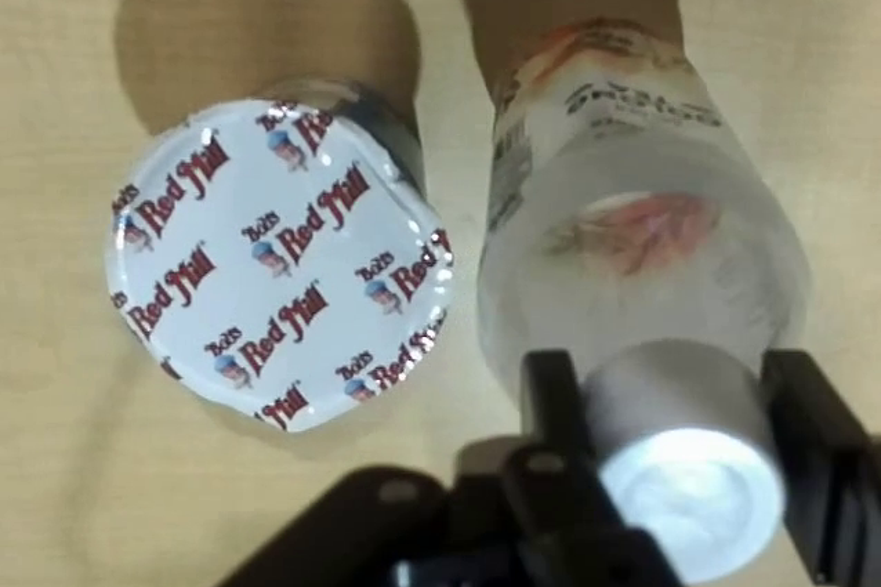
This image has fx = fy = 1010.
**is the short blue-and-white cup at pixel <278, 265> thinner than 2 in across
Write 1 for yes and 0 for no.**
0

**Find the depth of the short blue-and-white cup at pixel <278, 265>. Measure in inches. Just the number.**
11.2

